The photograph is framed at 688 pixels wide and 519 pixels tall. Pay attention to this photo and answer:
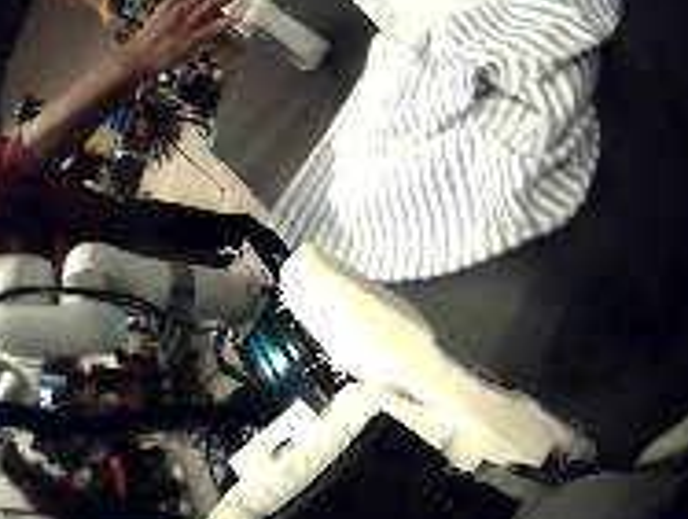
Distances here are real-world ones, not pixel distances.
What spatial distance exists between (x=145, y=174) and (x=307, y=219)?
5.19m

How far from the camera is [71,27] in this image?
2109 mm

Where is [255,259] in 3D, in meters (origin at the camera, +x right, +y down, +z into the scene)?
(-0.166, 0.004, 0.517)

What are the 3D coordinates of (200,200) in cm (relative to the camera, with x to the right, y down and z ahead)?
(-137.9, -52.8, 240.1)

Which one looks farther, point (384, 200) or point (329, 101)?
point (329, 101)

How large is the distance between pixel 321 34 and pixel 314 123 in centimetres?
18.3

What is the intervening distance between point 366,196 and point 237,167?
1.096ft

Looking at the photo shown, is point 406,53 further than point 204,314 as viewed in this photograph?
No

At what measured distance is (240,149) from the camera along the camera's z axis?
19.26 inches

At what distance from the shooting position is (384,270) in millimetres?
242

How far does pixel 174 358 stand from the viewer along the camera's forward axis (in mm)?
2196

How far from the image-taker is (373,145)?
0.27 m

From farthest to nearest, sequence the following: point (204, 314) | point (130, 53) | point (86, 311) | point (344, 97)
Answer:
1. point (204, 314)
2. point (344, 97)
3. point (86, 311)
4. point (130, 53)

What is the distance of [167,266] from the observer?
39.4 cm

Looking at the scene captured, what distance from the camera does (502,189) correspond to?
0.578 ft

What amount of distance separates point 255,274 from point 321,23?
0.48 metres

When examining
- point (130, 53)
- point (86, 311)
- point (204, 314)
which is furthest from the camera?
point (204, 314)

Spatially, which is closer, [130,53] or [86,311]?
[130,53]

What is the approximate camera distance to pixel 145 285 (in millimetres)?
351

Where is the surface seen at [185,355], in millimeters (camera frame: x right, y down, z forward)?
(-1257, 878, 2099)

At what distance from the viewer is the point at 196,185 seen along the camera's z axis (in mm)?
2515

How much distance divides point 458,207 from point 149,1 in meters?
1.65

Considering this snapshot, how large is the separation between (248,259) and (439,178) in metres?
0.41
